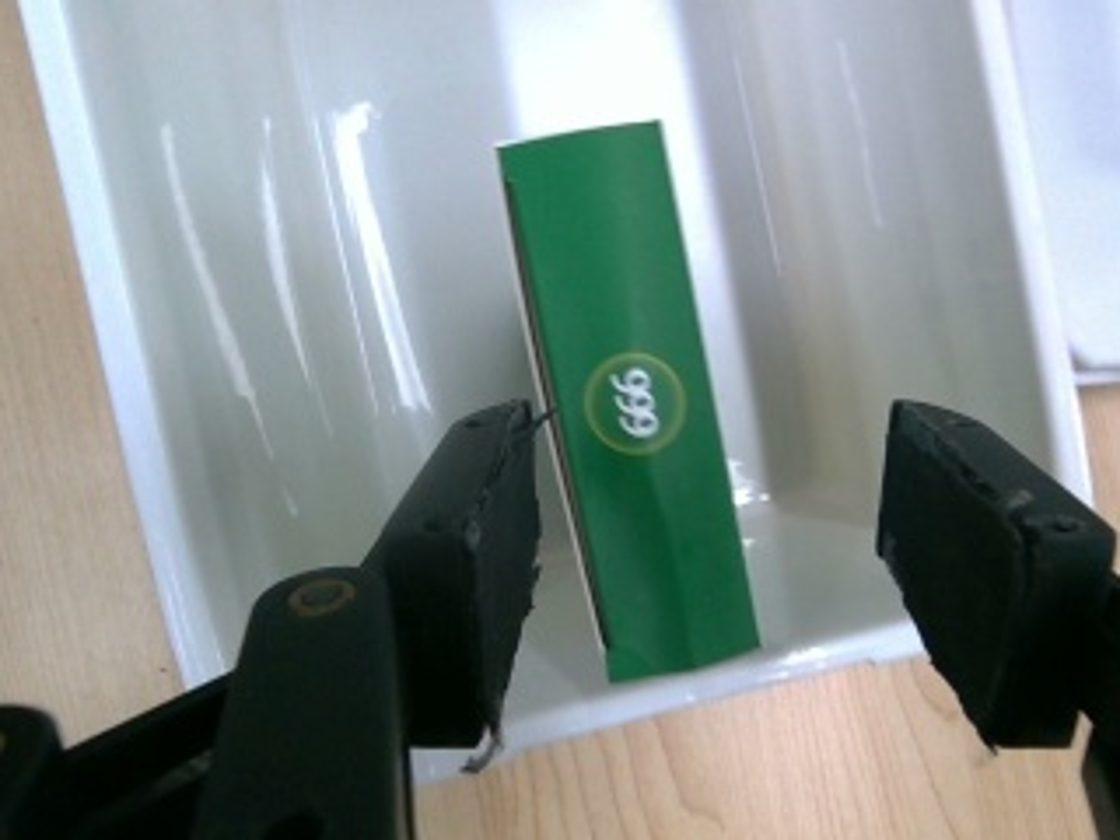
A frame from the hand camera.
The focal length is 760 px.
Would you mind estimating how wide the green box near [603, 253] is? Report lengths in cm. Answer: 2.5 cm
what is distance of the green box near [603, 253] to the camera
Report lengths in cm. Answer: 12.3 cm
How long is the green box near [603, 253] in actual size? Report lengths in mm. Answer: 89 mm
